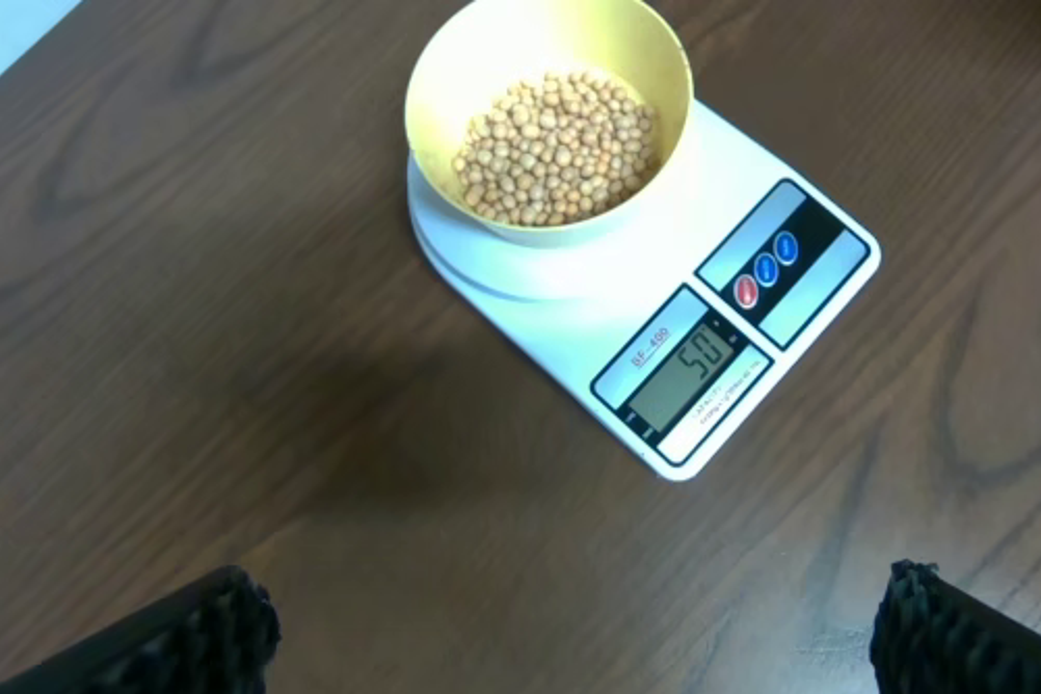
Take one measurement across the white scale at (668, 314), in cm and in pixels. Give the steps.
True span: about 15.1 cm
Opposite edges: (524, 348), (727, 123)
Span in the image = sqrt((727 - 524)^2 + (348 - 123)^2) = 303 px
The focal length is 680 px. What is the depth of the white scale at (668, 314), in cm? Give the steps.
Depth = focal length * true span / span in the image = 680 * 15.1 / 303 = 33.9 cm
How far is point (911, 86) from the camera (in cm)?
35.6
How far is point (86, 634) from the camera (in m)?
0.32
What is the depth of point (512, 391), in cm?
33.2
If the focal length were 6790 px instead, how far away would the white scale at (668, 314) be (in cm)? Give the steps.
Depth = focal length * true span / span in the image = 6790 * 15.1 / 303 = 338.4 cm
